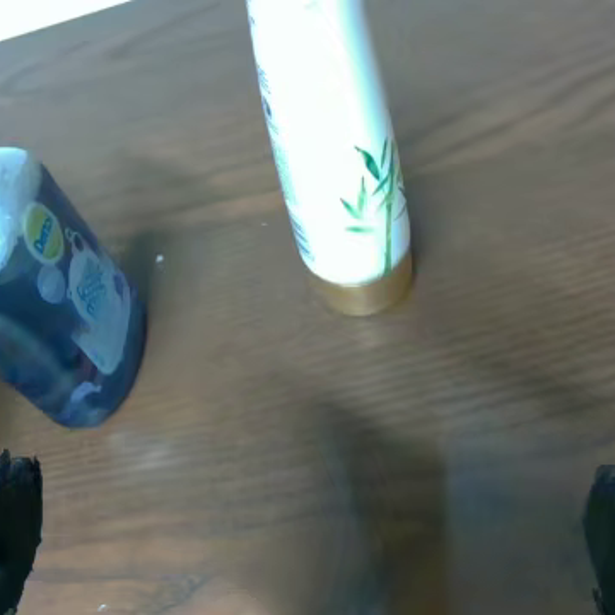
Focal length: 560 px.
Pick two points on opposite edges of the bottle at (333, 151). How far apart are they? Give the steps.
True size ~ 4.2 cm
Opposite edges: (275, 165), (393, 137)
Size in the image = sqrt((393 - 275)**2 + (165 - 137)**2) = 121 px
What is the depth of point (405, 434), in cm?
21.5
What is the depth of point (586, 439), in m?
0.20
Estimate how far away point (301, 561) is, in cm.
19.6
